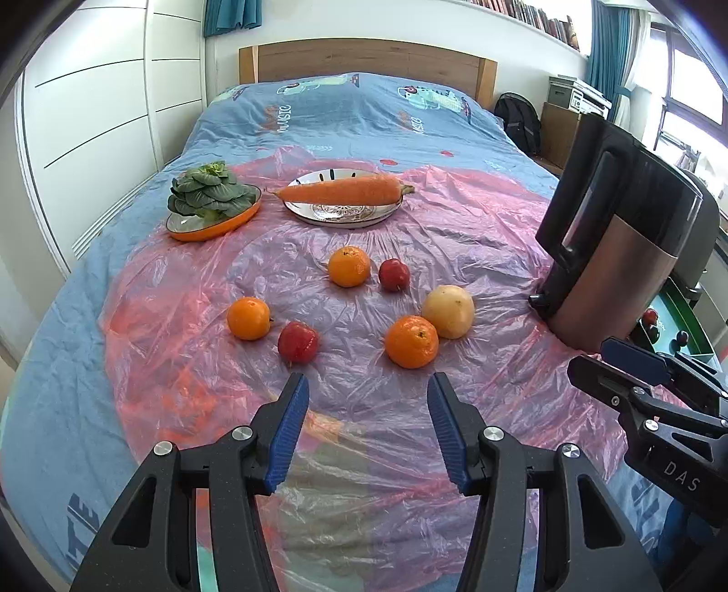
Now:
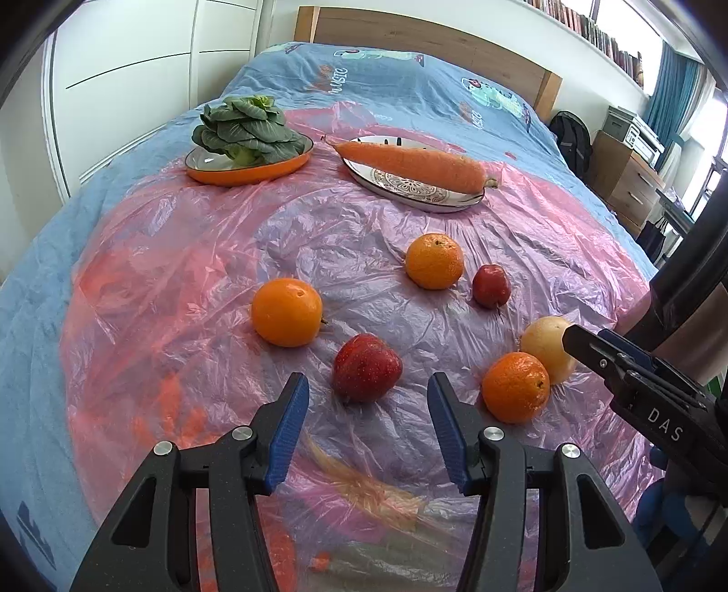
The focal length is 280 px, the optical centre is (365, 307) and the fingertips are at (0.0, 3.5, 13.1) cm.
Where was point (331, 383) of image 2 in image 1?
[279, 356]
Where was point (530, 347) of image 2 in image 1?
[424, 312]
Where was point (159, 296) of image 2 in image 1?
[170, 323]
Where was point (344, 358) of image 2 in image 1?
[282, 338]
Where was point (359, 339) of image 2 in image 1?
[290, 325]
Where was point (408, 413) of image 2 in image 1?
[330, 367]
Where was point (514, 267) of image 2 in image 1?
[420, 256]
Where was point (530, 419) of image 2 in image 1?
[430, 364]
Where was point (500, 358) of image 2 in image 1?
[396, 323]
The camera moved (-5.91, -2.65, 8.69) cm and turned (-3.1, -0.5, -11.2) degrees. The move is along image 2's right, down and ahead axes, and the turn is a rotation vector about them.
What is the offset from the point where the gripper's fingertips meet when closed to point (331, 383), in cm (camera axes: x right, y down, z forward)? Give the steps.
In image 1: (279, 356)
Lens distortion: small
Without the rotation = (279, 356) rotated by (3.1, 0.5, 11.2) degrees = (276, 323)
Parallax in y = 323 - 383 = -60 px
Pixels from centre = 323 - 307 = 16 px
Depth = (focal length * move down - pixels from centre * move ahead) / parallax = (280 * (-2.65) - 16 * 8.69) / (-60) = (-742 - 139.04) / (-60) = -881.04 / (-60) = 14.7 cm
Right of the camera = (x - centre x) * depth / focal length = (331 - 365) * 14.7 / 280 = -1.8 cm
Down from the camera = (y - centre y) * depth / focal length = (383 - 307) * 14.7 / 280 = 4.0 cm
From the fingertips = (right, down, depth) - fingertips = (-1.8, 4.0, 14.7) - (0.0, 3.5, 13.1) = (-1.8, 0.5, 1.6) cm
If I closed now, would that point be between the fingertips? maybe
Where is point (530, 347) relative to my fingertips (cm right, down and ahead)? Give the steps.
In image 1: (424, 312)
Lens distortion: too large to triangulate
Depth: about 17.1 cm
Right of the camera: about 11.6 cm
Down from the camera: about 2.8 cm
From the fingertips = (right, down, depth) - fingertips = (11.6, 2.8, 17.1) - (0.0, 3.5, 13.1) = (11.6, -0.7, 4.0) cm
If I closed now, would that point be between the fingertips? no
